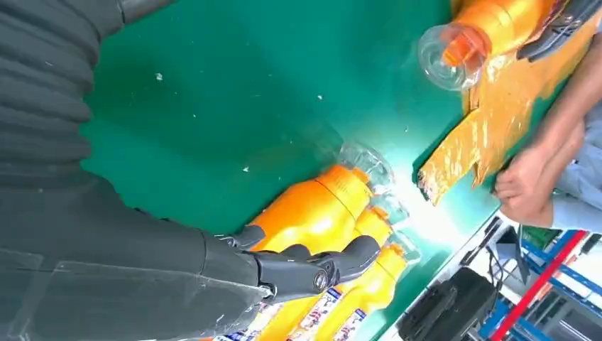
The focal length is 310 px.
Query: Please report the distance between the lens and the bottles at (320, 213). I need it in inches. Spell it out. (Use "NOT_FOUND" if it's out of view.)
Result: ten inches
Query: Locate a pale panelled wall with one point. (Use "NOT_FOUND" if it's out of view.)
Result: NOT_FOUND
